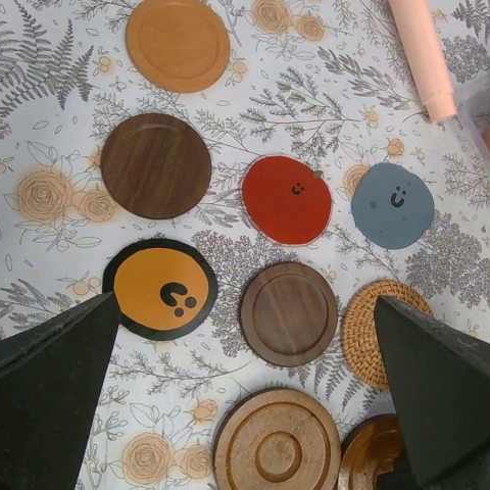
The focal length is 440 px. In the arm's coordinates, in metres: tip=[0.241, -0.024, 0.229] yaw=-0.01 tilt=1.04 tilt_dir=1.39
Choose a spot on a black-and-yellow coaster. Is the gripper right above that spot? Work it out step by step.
Black-and-yellow coaster: pixel (160, 276)
Where the gripper would land: (173, 309)
Offset right in the image ≈ -0.011 m
Offset up in the image ≈ 0.027 m
Image right, in the arm's axes = (cos(yaw), sin(yaw)) = (cos(-0.01), sin(-0.01)) = (1.000, -0.010)
Image up, in the arm's axes = (-sin(yaw), cos(yaw)) = (0.010, 1.000)
Move = offset right · image right + offset up · image up = -0.011 · (1.000, -0.010) + 0.027 · (0.010, 1.000) = (-0.011, 0.027) m
Target = tip + move = (0.241, -0.024) + (-0.011, 0.027) = (0.230, 0.003) m
Length of the move = √((-0.011)² + 0.027²) = 0.029 m
Lined up (within 0.02 m)? 0.029 ≥ 0.02, so no
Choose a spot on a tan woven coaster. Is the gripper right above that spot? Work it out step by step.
Tan woven coaster: pixel (361, 351)
Where the gripper would land: (173, 309)
Offset right in the image ≈ 0.168 m
Offset up in the image ≈ -0.036 m
Image right, in the arm's axes = (cos(yaw), sin(yaw)) = (cos(-0.01), sin(-0.01)) = (1.000, -0.010)
Image up, in the arm's axes = (-sin(yaw), cos(yaw)) = (0.010, 1.000)
Move = offset right · image right + offset up · image up = 0.168 · (1.000, -0.010) + (-0.036) · (0.010, 1.000) = (0.168, -0.038) m
Target = tip + move = (0.241, -0.024) + (0.168, -0.038) = (0.409, -0.062) m
Length of the move = √(0.168² + (-0.038)²) = 0.172 m
Lined up (within 0.02 m)? 0.172 ≥ 0.02, so no
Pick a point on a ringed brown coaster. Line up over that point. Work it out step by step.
Ringed brown coaster: pixel (277, 451)
Where the gripper would land: (173, 309)
Offset right in the image ≈ 0.088 m
Offset up in the image ≈ -0.116 m
Image right, in the arm's axes = (cos(yaw), sin(yaw)) = (cos(-0.01), sin(-0.01)) = (1.000, -0.010)
Image up, in the arm's axes = (-sin(yaw), cos(yaw)) = (0.010, 1.000)
Move = offset right · image right + offset up · image up = 0.088 · (1.000, -0.010) + (-0.116) · (0.010, 1.000) = (0.087, -0.117) m
Target = tip + move = (0.241, -0.024) + (0.087, -0.117) = (0.328, -0.141) m
Length of the move = √(0.087² + (-0.117)²) = 0.146 m
Lined up already (within 0.02 m)? 0.146 ≥ 0.02, so no
